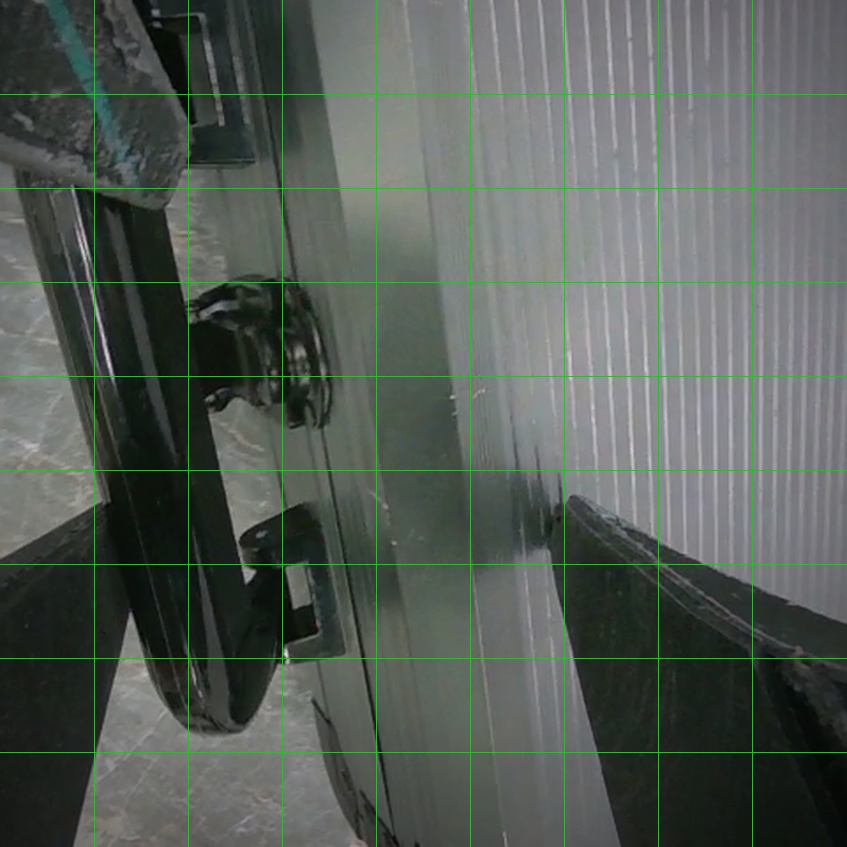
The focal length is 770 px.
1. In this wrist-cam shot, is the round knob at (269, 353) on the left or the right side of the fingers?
left
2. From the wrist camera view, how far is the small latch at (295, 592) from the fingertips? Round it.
around 3 cm
